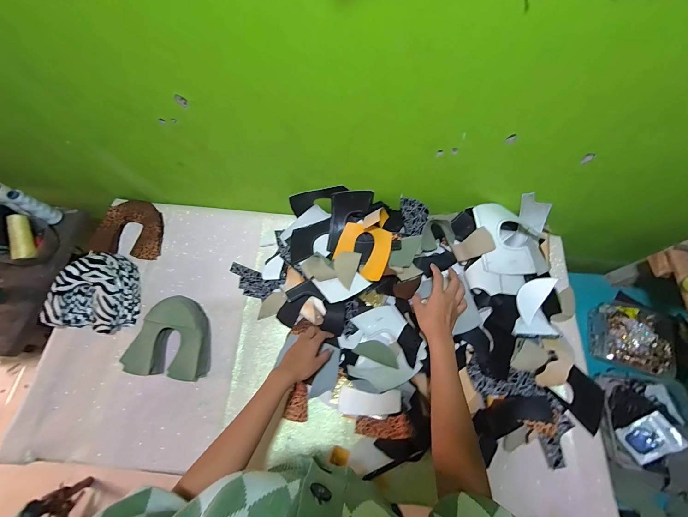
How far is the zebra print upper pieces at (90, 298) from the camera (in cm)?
68.2
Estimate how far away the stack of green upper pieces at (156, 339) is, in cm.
65.4
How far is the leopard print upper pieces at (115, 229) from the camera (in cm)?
76.7
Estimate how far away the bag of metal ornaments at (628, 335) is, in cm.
75.1
